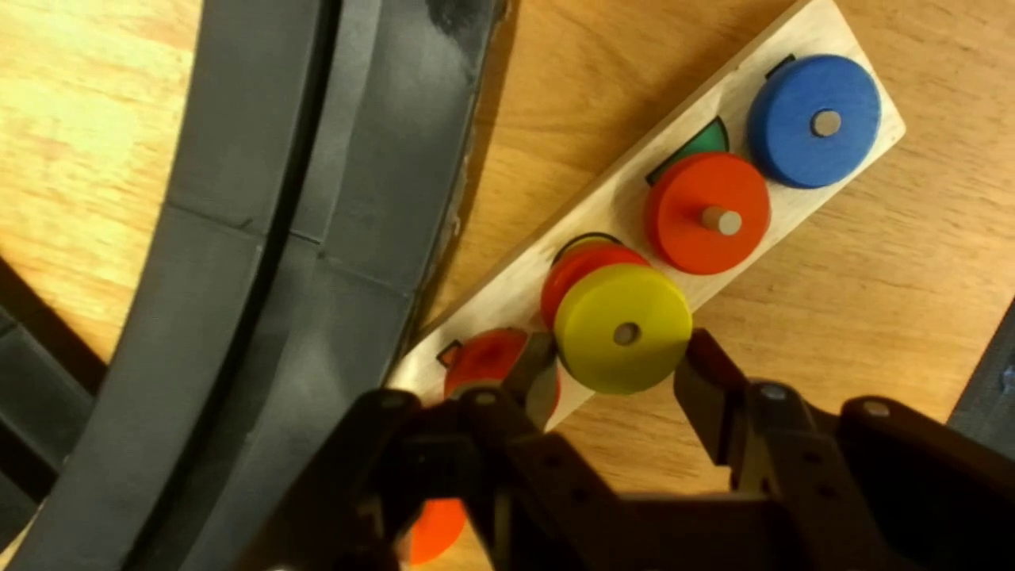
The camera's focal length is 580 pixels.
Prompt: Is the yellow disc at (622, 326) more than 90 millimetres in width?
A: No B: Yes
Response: A: No

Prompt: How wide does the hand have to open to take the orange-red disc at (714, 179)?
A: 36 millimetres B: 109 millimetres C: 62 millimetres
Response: A: 36 millimetres

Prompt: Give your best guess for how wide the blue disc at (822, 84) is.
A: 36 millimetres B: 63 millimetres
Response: A: 36 millimetres

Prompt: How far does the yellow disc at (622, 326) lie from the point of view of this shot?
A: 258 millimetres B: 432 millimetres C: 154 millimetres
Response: C: 154 millimetres

